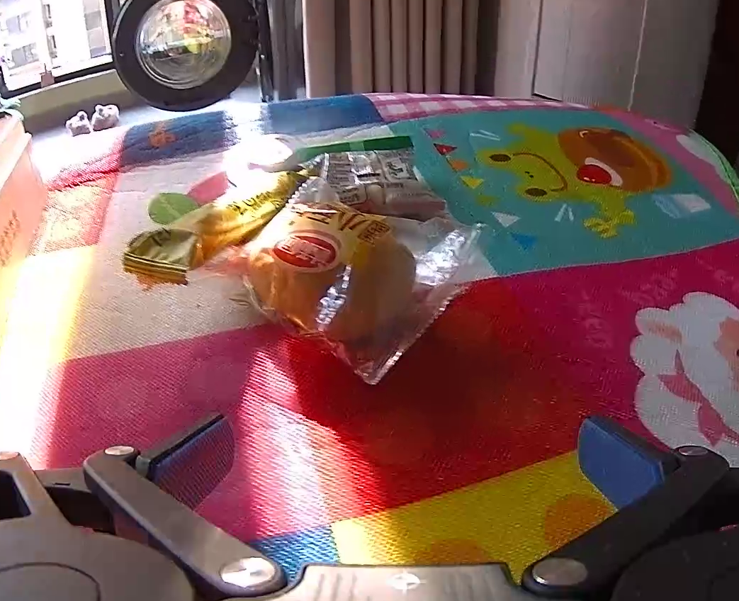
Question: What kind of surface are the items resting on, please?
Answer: A colourful fabric-like mat with cartoon animals

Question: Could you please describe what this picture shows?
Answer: A gripper's two jaws reach towards a small pile of packaged snacks, including a bun-like item in a clear wrapper, on a brightly patterned surface near a window.

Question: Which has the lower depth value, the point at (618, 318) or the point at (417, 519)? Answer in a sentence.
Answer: Comparing the point at (618, 318) and the point at (417, 519), the smaller distance from the camera belongs to the point at (417, 519).

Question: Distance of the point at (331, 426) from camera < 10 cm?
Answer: no

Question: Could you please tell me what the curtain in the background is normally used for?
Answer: It is normally used to cover a window to block light or give privacy.

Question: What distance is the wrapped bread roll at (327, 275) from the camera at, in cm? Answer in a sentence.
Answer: From the look of it, the wrapped bread roll at (327, 275) is 19.0 cm from the camera.

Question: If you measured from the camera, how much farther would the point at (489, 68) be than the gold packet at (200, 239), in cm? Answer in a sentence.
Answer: From the camera, the point at (489, 68) is more distant than the gold packet at (200, 239) by 59.9 cm.

